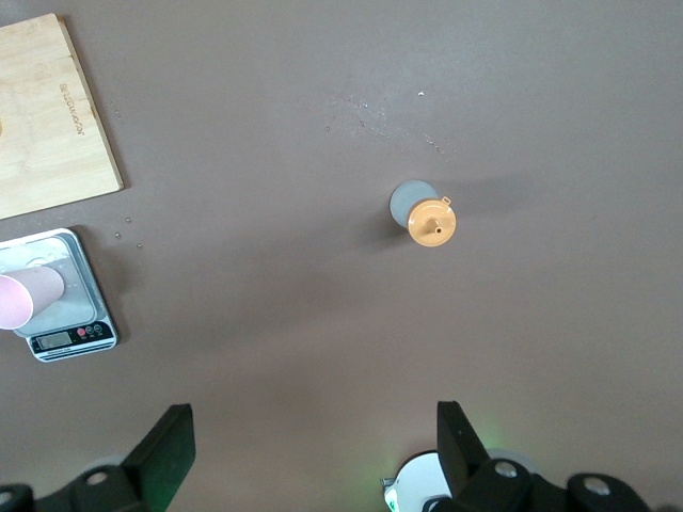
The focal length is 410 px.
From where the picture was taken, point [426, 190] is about 58 centimetres away.
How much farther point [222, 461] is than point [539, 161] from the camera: 15 centimetres.
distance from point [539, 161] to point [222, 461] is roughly 73 centimetres
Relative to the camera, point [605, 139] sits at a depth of 58 centimetres.
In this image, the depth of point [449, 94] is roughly 57 centimetres.
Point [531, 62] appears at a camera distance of 56 centimetres.
